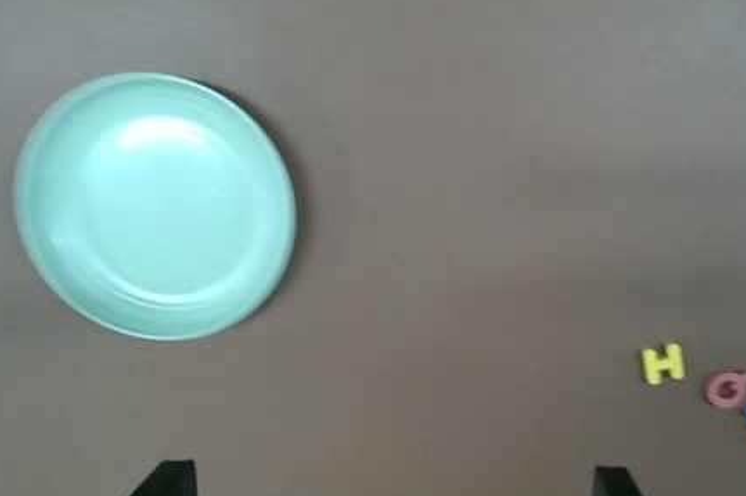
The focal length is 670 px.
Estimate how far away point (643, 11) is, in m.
0.505
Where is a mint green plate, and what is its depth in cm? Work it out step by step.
Location: (153, 194)
Edge pixels: (16, 171), (293, 240)
Span in pixels = sqrt((293 - 16)^2 + (240 - 171)^2) = 285 px
Physical span ≈ 20.3 cm
Distance = focal length * physical span / span in pixels = 670 * 20.3 / 285 = 47.7 cm
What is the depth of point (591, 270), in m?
0.547
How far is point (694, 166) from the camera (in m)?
0.533
